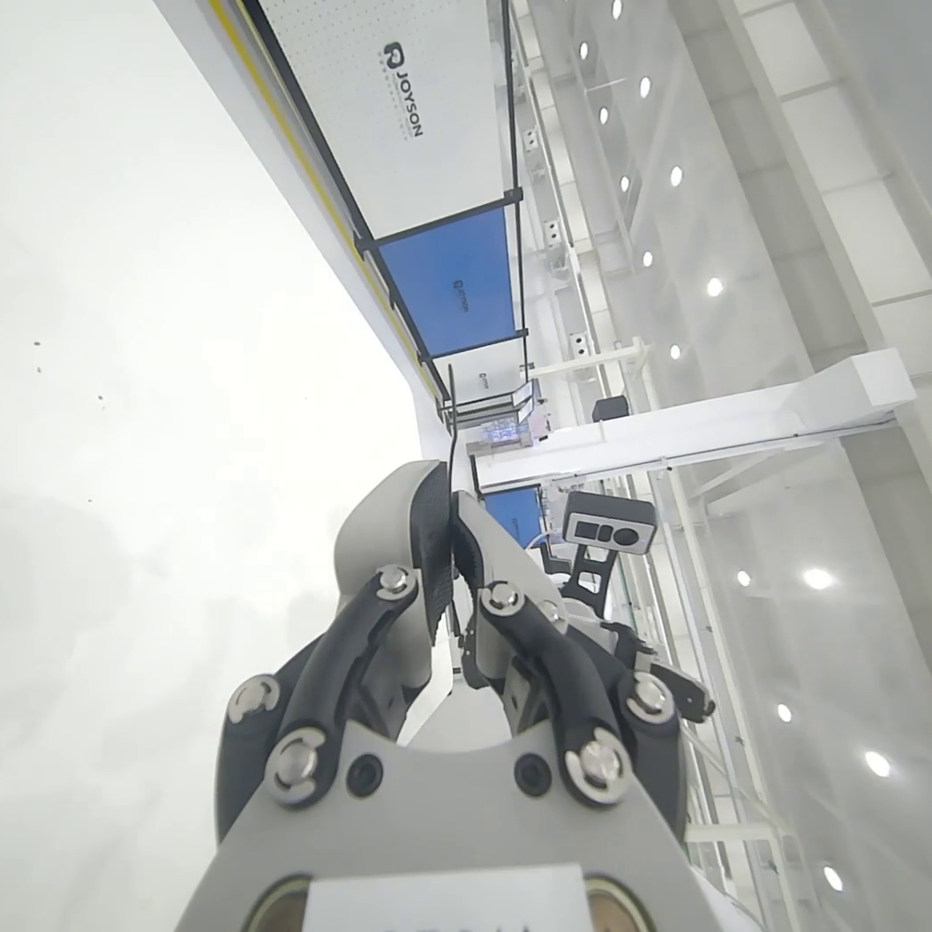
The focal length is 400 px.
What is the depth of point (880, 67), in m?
2.577
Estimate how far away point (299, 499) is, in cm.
34.1
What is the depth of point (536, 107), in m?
5.024
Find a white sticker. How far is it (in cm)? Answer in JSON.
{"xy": [508, 898], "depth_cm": 5.1}
